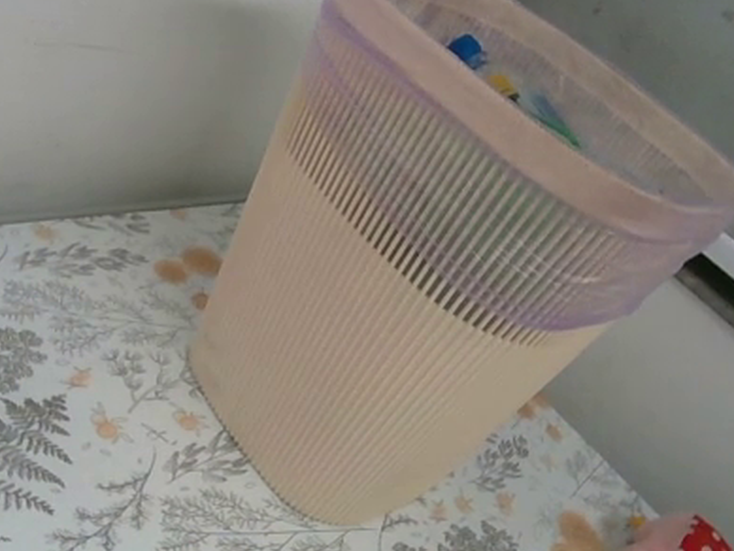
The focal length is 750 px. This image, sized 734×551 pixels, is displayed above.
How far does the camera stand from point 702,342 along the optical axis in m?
0.793

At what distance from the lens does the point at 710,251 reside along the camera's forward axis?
29.92 inches

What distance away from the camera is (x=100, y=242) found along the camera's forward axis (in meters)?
0.605

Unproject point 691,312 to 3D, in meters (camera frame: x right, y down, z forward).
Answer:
(0.340, 0.040, 0.796)

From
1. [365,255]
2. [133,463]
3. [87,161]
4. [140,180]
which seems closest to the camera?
[365,255]

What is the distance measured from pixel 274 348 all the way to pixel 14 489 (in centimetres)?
17.0

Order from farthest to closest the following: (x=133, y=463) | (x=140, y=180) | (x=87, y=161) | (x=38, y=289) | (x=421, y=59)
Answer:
(x=140, y=180) > (x=87, y=161) > (x=38, y=289) > (x=133, y=463) > (x=421, y=59)

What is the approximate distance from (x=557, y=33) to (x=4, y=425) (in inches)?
18.20

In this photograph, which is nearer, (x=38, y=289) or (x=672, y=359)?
(x=38, y=289)

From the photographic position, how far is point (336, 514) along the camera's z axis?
0.489m

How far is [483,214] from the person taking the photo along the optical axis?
0.346 m

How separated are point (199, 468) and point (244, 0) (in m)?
0.416

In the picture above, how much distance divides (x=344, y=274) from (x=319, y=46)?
0.120 metres

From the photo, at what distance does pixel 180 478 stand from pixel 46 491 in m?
0.085

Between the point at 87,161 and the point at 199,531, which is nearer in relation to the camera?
the point at 199,531

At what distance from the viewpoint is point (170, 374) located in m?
0.531

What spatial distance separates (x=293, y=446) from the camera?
18.20 inches

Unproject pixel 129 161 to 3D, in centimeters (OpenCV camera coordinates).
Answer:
(-22.3, -10.7, 69.4)

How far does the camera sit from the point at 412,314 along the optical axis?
38.4 cm

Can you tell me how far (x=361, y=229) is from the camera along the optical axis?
0.383 m

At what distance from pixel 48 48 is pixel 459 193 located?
0.380 m

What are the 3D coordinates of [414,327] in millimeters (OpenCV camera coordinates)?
(24, 27, 388)

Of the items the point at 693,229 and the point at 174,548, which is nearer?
the point at 693,229
